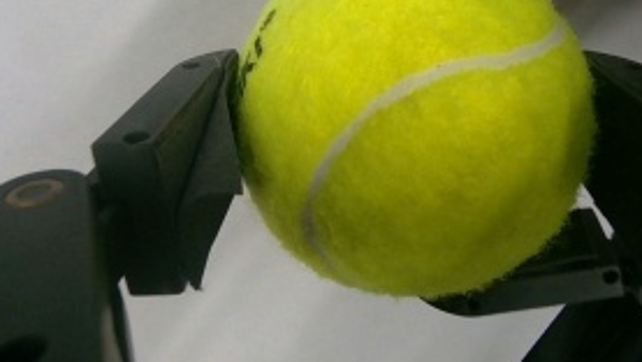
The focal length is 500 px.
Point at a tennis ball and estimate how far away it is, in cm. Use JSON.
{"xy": [416, 124], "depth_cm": 7.2}
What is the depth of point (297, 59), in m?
0.078
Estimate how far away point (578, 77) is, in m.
0.084
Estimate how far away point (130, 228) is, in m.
0.074
